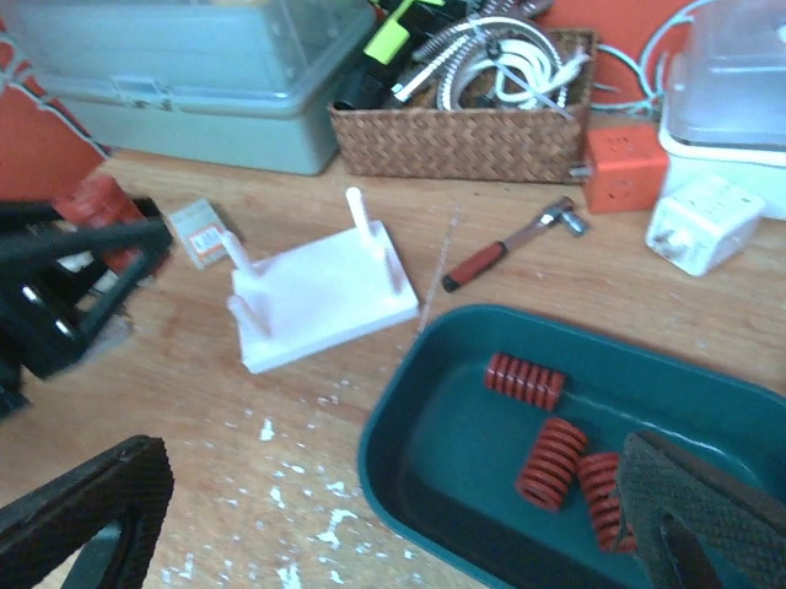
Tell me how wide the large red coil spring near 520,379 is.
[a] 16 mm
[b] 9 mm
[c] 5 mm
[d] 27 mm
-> d
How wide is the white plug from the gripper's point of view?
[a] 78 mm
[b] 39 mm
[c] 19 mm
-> a
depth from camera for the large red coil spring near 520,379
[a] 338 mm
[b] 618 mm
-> a
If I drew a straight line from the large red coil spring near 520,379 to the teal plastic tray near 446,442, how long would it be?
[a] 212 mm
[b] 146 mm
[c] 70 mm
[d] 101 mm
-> c
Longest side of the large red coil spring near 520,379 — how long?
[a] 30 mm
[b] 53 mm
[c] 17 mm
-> b
